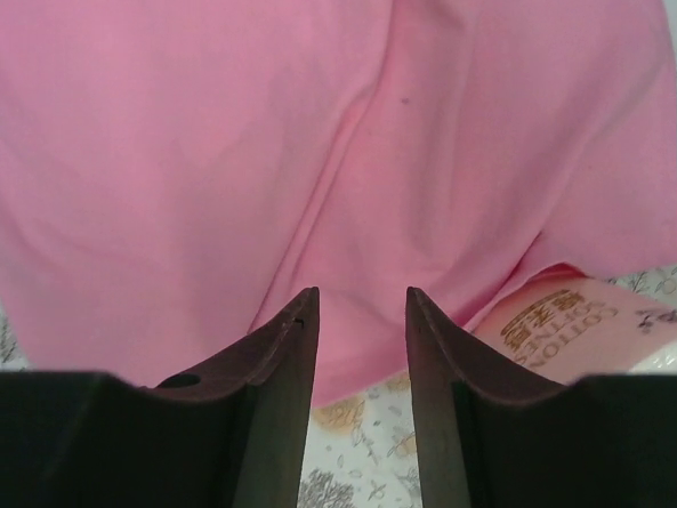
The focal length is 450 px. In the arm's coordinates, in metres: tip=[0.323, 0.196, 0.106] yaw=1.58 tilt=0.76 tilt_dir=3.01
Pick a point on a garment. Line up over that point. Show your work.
Garment: at (232, 137)
Spot straight below the gripper: (342, 255)
Offset right in the picture ≈ -0.054 m
Offset up in the picture ≈ 0.061 m
Picture right, in the arm's axes = (cos(yaw), sin(yaw)) = (cos(1.58), sin(1.58)) = (-0.009, 1.000)
Picture up, in the arm's axes = (-sin(yaw), cos(yaw)) = (-1.000, -0.009)
Move = offset right × picture right + offset up × picture up = -0.054 × (-0.009, 1.000) + 0.061 × (-1.000, -0.009) = (-0.061, -0.055) m
New position = tip + move = (0.323, 0.196) + (-0.061, -0.055) = (0.262, 0.141) m
Distance to move = √((-0.061)² + (-0.055)²) = 0.082 m
Lined up before the move (within 0.02 m)? 0.082 ≥ 0.02, so no
